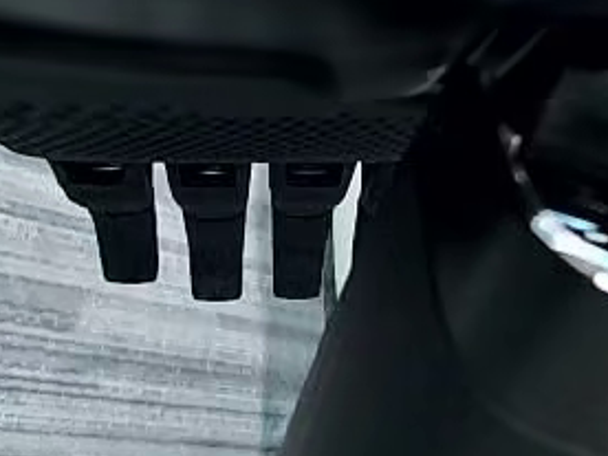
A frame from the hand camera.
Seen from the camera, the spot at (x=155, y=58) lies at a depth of 5.9 centimetres.
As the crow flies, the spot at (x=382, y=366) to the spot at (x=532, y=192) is 2.5 centimetres.
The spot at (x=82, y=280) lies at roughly 57.6 centimetres from the camera.
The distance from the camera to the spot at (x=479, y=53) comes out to 6.1 centimetres.
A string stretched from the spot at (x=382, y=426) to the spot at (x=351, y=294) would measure 1.6 centimetres.
